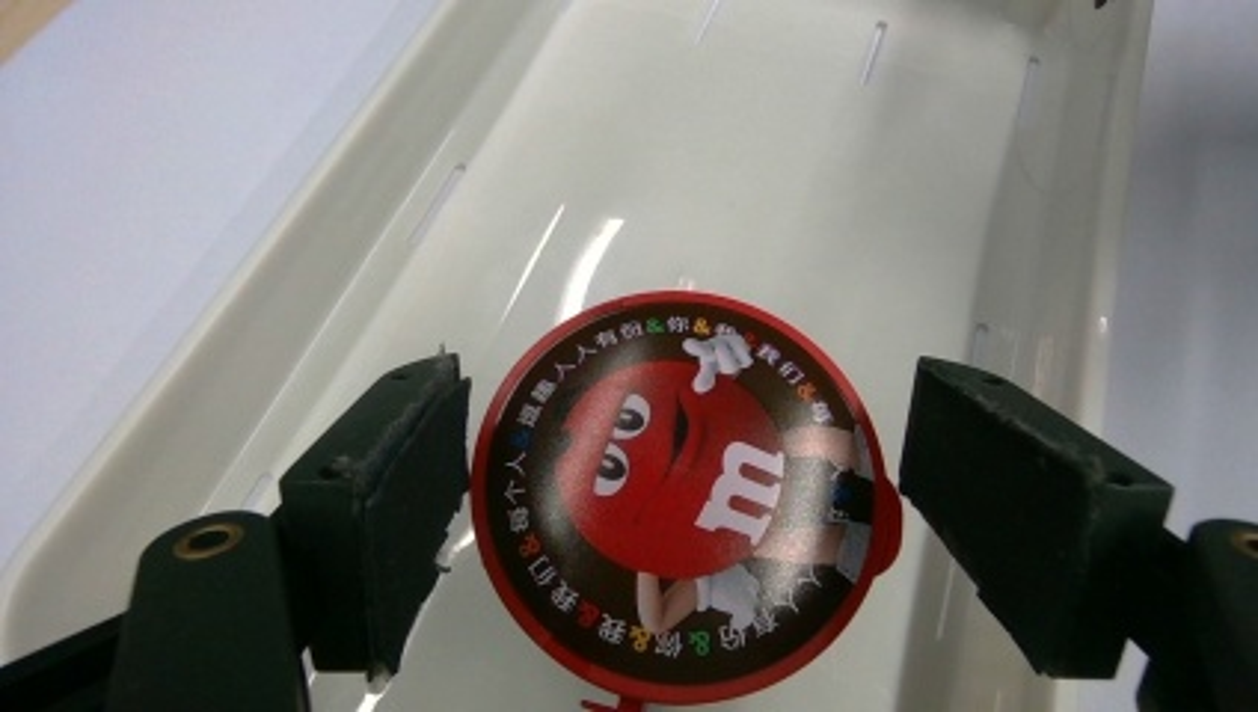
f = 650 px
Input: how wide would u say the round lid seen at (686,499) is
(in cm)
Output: 5.7
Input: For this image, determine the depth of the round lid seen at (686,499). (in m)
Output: 0.096
